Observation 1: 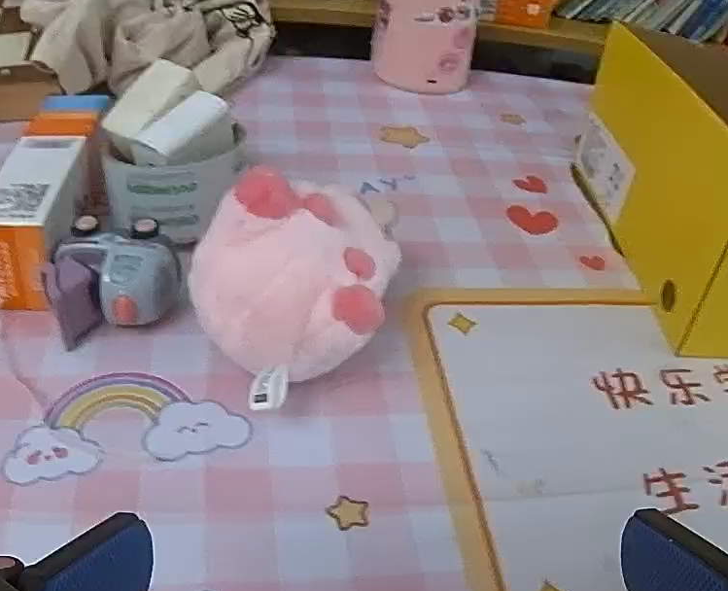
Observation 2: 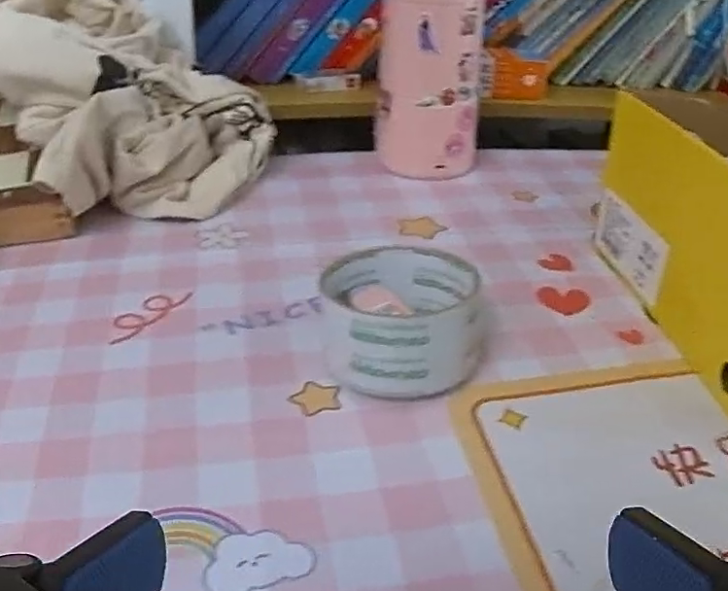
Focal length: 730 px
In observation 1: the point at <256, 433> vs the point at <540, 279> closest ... The point at <256, 433>
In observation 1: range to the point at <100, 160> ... 42 cm
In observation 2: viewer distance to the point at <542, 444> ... 34 cm
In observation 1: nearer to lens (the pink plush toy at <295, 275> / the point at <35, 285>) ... The pink plush toy at <295, 275>
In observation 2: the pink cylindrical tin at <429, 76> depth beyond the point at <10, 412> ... 21 cm
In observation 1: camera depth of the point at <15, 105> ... 49 cm
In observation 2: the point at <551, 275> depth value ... 48 cm
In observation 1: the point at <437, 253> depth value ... 42 cm
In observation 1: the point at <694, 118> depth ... 36 cm
